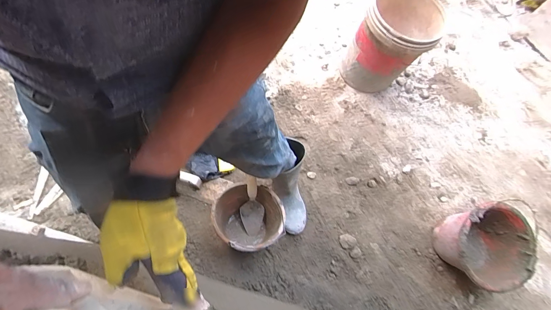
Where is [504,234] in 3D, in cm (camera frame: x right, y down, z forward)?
(82.1, 28.9, 110.2)

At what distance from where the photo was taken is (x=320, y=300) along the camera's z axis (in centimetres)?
102.1

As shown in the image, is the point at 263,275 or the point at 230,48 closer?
the point at 230,48

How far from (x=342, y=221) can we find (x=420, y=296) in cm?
38.1

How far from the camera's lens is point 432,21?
4.163ft

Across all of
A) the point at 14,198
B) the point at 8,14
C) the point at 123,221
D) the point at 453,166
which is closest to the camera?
the point at 8,14

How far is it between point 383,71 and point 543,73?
105.3cm

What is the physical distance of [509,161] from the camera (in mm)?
1417

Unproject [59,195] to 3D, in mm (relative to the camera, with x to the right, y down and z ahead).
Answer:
(-850, 161, 1062)

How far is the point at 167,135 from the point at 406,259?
3.736 feet

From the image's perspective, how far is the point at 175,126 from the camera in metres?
0.285

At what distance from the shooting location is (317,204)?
47.41 inches

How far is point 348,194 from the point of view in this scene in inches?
49.05

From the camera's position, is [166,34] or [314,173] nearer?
[166,34]

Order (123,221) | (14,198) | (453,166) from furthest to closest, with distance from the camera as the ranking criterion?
(453,166) > (14,198) > (123,221)

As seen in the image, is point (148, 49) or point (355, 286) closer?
point (148, 49)

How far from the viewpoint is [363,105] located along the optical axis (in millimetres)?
1444

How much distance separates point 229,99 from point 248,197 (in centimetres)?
81.8

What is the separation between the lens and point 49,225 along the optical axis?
3.301ft

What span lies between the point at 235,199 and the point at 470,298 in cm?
95.2

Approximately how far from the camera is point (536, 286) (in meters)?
1.165

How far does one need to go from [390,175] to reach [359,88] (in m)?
0.422

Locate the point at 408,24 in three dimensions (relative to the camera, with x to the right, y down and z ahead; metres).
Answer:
(0.616, -0.610, 1.427)
